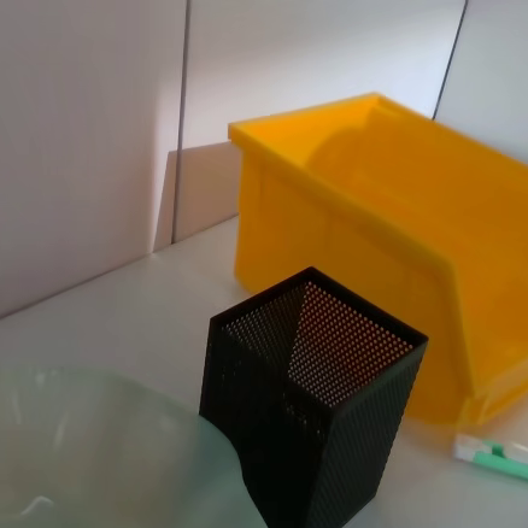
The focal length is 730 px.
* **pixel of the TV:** not visible
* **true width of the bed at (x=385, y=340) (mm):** not in the image
* **the pen holder at (x=312, y=411) depth (from camera) (mm):** 294
* **plate (x, y):** (x=127, y=435)
